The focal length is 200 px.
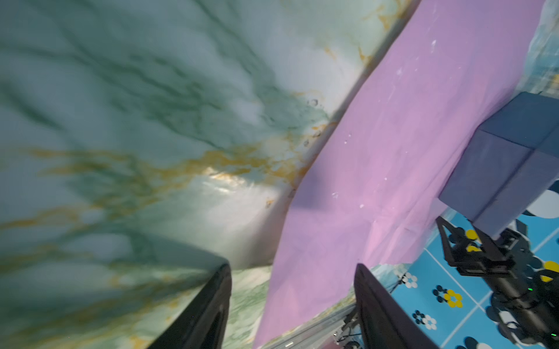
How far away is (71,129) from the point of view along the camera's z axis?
41 millimetres

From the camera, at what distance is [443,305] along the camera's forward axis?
0.621 meters

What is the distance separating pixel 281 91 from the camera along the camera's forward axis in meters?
0.064

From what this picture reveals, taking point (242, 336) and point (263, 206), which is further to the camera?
point (242, 336)

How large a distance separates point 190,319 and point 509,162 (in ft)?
1.045

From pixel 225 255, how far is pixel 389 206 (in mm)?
152

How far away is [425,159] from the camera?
17.7cm

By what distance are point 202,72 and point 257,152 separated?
0.030 meters

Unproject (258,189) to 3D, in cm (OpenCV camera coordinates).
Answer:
(-1.4, 1.0, 8.1)

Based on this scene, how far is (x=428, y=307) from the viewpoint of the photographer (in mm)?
641

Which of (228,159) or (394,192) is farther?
(394,192)

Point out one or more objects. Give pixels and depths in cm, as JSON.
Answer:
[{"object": "paper", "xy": [393, 151], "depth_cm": 12.6}, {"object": "box", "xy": [508, 168], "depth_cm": 22.1}]

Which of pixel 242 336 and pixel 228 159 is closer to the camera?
pixel 228 159

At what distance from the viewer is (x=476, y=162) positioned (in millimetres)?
244

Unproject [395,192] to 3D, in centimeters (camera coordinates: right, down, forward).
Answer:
(9.1, 2.5, 17.2)

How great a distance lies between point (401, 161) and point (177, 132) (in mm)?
143

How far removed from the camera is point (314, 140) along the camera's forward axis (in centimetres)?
8.4

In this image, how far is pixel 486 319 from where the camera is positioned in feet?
1.849
